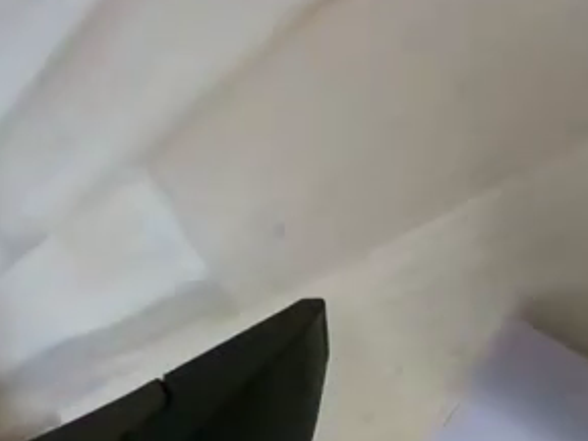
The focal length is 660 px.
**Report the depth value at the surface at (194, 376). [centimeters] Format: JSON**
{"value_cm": 8.0}

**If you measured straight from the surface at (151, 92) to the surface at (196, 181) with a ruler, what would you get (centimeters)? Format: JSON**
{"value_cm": 2.3}

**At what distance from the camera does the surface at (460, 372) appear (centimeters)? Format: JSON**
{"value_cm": 14.4}

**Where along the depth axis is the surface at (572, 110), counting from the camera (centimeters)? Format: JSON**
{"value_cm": 10.9}

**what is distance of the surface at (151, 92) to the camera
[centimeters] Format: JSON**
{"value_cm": 16.5}

